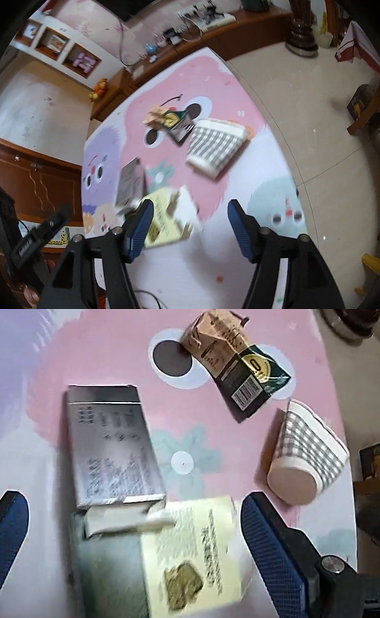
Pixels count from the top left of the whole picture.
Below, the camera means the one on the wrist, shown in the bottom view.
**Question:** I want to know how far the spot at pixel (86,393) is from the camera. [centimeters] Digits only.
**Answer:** 24.8

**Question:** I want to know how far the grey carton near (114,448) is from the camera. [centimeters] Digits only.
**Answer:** 23.6

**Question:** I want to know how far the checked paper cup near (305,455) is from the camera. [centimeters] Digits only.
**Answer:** 28.3

